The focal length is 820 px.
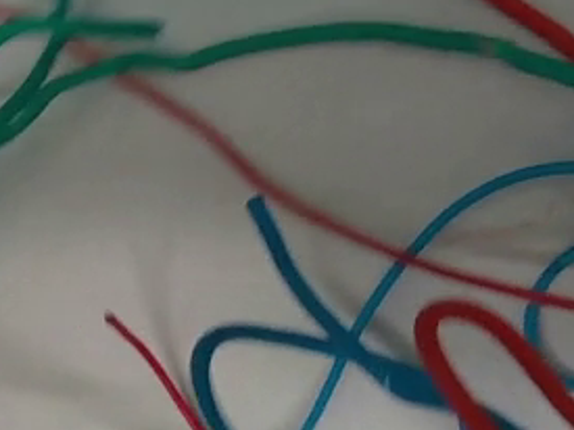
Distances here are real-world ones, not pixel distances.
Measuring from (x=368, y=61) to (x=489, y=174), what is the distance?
2.7 centimetres

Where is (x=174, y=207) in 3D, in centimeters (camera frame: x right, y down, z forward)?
(-2.2, -0.1, 15.6)

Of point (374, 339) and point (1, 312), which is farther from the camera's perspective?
point (1, 312)

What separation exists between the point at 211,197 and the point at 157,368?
0.117 ft

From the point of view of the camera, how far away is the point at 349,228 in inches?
5.73

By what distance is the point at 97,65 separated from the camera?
159mm

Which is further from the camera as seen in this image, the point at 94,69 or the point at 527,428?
the point at 94,69

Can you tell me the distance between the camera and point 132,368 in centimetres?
16.1

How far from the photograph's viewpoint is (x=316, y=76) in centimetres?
14.6

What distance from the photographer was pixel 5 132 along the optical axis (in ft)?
0.547

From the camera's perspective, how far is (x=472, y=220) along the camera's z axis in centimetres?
13.9

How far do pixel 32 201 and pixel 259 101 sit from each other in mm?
53

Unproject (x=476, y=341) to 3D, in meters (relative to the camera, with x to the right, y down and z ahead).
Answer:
(0.030, 0.021, 0.140)

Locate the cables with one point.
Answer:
(357, 30)

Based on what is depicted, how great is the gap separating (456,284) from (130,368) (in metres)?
0.065

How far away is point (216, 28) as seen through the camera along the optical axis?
5.94 inches

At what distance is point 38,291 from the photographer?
16.7cm
